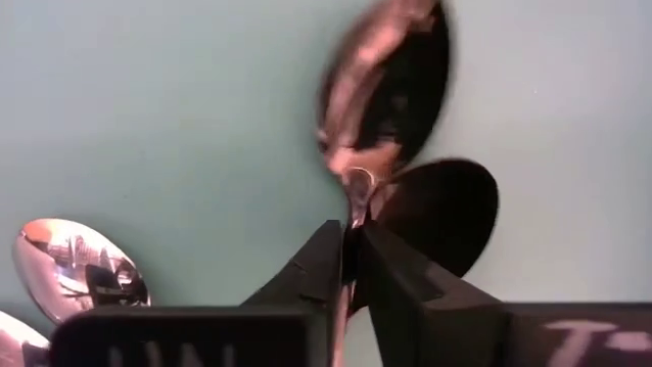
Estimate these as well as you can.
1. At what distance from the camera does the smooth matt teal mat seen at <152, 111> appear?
Approximately 3.9 in.
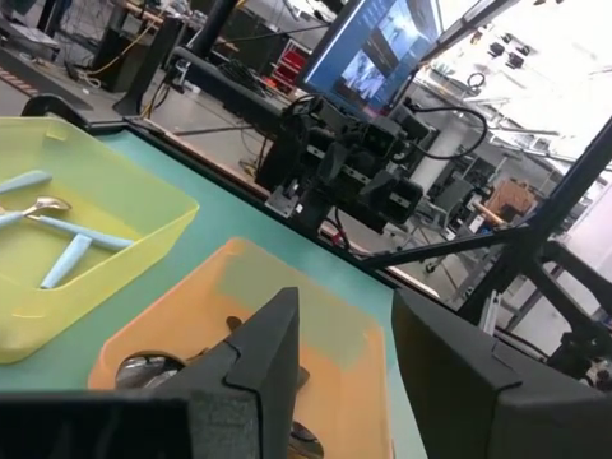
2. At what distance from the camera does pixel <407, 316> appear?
Approximately 3.6 in.
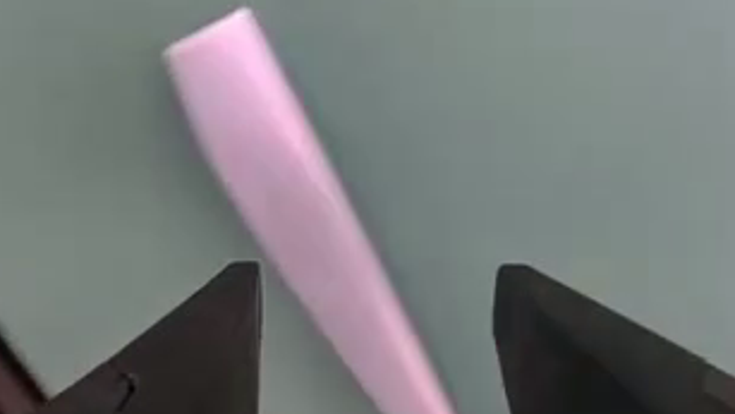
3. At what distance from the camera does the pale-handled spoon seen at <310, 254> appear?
Approximately 6.4 in.
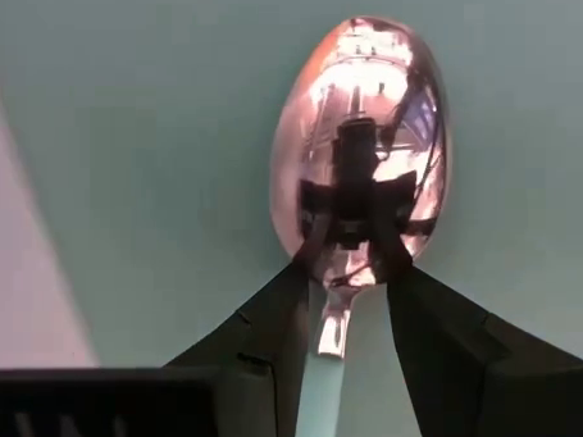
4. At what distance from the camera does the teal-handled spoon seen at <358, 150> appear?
Approximately 3.3 in.
